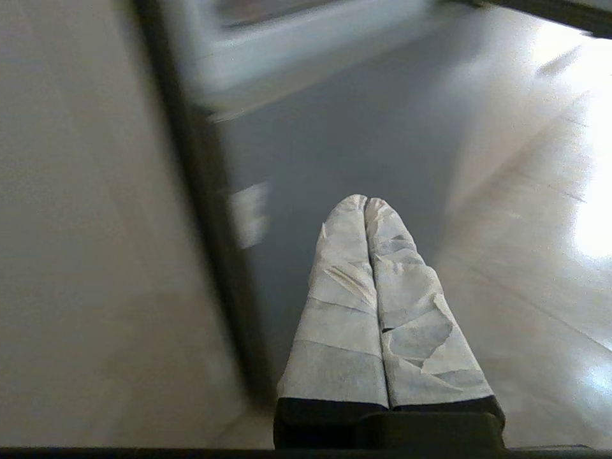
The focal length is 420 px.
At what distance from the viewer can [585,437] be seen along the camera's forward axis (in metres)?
0.87

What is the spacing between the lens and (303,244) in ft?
2.25

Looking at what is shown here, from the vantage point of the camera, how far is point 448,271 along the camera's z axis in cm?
120.7

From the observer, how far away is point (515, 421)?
2.943 feet

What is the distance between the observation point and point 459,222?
1351 millimetres

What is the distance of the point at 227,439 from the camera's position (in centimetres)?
95.1
